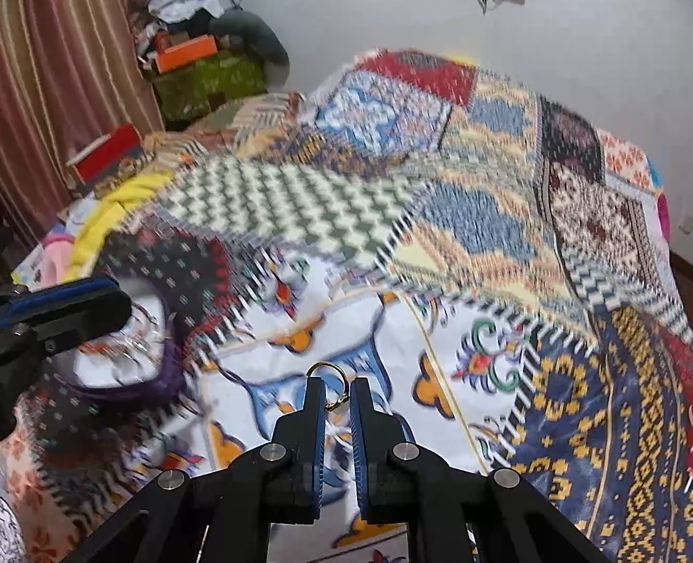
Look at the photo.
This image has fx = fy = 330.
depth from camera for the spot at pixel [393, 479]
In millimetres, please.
68 mm.

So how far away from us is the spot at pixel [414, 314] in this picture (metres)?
0.195 m.

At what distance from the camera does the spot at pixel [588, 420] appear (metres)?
0.140 m.

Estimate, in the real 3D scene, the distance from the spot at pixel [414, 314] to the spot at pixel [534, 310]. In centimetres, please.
8.5 cm.

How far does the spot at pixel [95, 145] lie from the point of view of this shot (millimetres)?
828 mm.

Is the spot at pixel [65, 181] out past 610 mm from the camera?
Yes.

